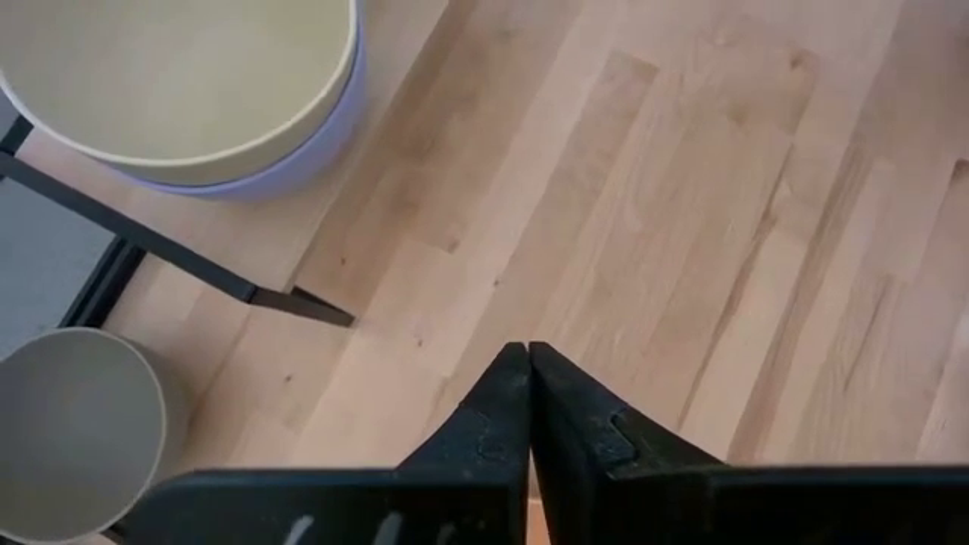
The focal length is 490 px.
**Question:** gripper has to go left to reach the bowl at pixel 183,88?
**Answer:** yes

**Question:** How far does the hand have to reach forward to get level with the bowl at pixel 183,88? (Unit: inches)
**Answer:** 6.8

